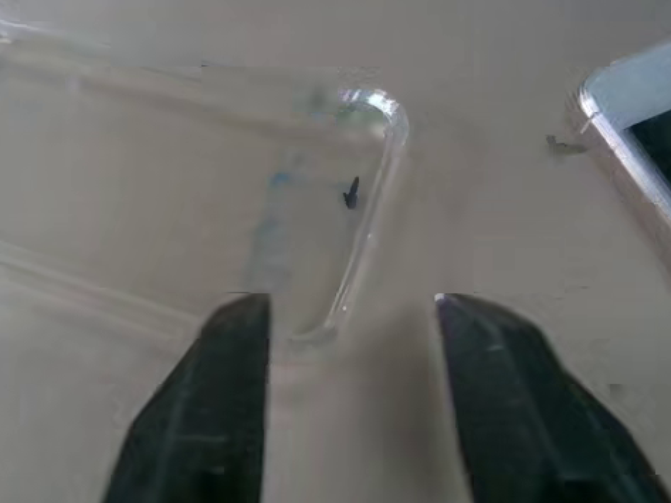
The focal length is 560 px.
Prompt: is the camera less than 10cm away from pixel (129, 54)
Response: nope

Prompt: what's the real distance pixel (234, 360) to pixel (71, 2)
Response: ~12.1cm

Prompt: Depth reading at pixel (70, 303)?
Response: ~11.4cm

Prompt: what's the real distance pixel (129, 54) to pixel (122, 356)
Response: ~7.7cm

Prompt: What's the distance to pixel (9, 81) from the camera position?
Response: ~14.0cm

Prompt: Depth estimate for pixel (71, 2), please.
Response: ~14.6cm

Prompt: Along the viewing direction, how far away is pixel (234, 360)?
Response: ~7.9cm

